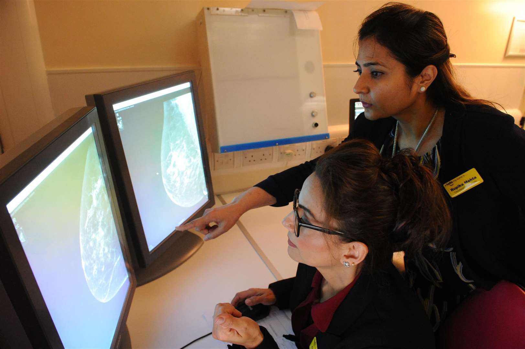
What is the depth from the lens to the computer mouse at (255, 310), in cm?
90.9
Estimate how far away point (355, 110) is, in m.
1.67
